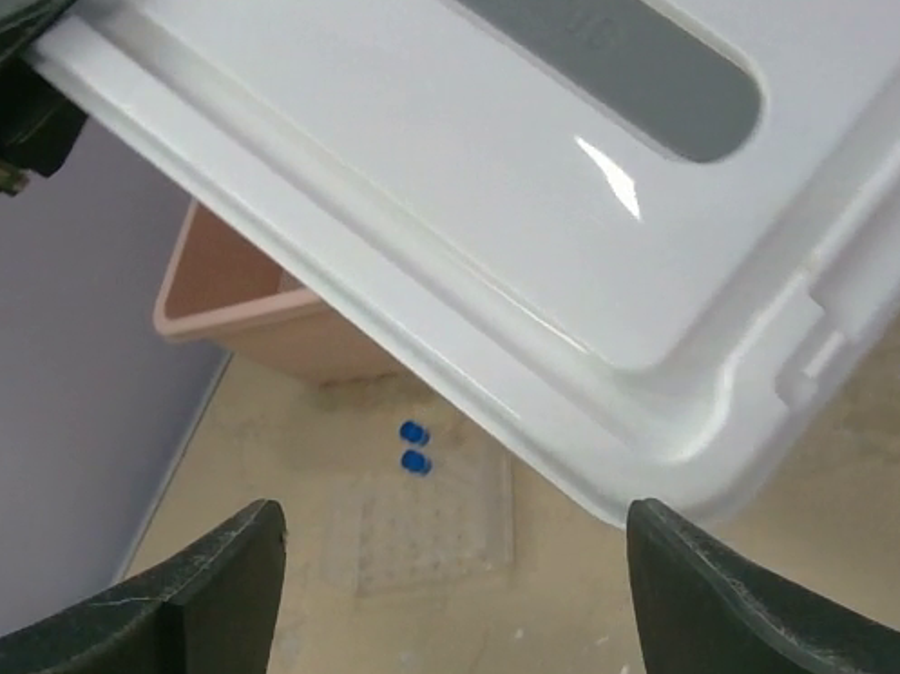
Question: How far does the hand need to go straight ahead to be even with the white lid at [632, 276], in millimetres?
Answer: 83

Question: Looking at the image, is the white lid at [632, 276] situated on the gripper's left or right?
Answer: right

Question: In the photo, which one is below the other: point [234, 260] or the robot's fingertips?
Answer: the robot's fingertips

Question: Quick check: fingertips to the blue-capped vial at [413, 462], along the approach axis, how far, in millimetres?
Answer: 195

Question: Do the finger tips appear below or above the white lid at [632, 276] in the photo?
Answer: below

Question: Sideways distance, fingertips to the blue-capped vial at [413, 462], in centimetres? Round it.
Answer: 3 left

